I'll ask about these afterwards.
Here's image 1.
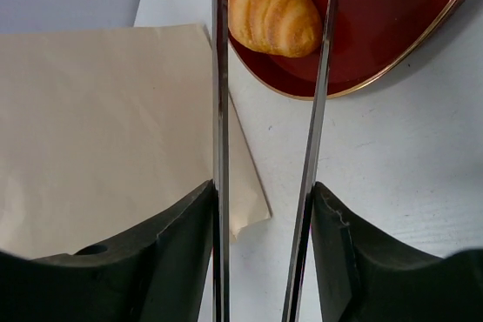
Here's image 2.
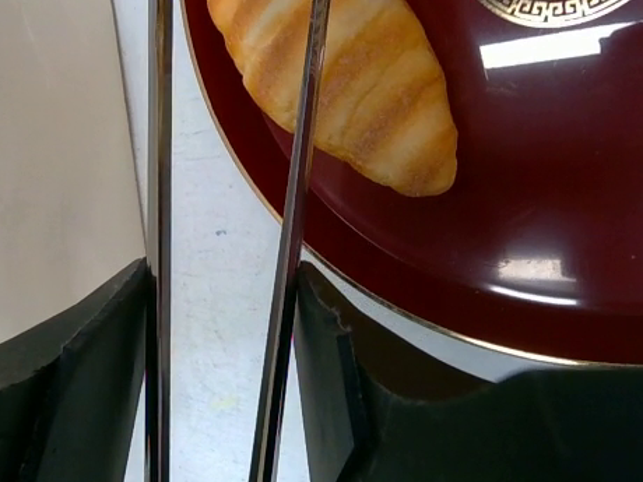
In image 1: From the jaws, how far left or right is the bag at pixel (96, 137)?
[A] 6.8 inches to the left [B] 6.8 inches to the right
A
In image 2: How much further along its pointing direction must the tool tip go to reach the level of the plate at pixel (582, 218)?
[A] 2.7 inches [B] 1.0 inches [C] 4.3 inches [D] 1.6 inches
D
